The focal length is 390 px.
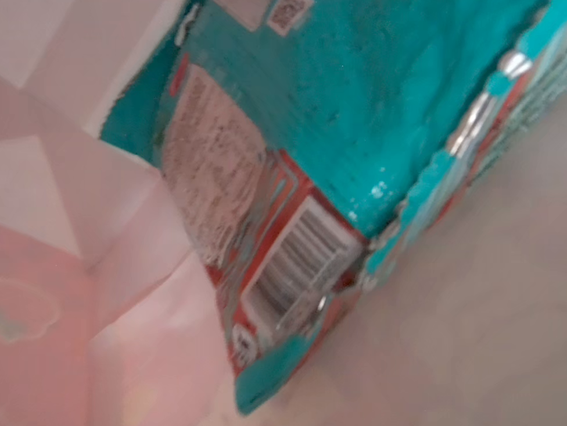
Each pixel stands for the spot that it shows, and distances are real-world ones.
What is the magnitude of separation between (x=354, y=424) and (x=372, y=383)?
0.050 ft

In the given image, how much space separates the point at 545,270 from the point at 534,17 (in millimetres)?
70

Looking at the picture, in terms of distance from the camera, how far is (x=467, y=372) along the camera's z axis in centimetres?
12.3

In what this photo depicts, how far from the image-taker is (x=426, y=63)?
91mm

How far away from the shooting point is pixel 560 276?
0.12m

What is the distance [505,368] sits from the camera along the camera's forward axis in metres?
0.12

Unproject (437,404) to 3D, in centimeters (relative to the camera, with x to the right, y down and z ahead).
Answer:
(4.9, 5.8, 12.5)

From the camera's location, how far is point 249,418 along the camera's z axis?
15.4cm

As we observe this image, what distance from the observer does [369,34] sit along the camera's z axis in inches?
3.97

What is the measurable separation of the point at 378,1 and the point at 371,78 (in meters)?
0.02

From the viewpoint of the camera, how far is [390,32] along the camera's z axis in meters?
0.10

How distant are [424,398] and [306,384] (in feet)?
0.14

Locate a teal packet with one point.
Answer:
[375, 101]

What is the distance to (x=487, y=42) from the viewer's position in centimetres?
8.5

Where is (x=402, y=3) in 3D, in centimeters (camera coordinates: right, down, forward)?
(2.8, -4.6, 9.7)
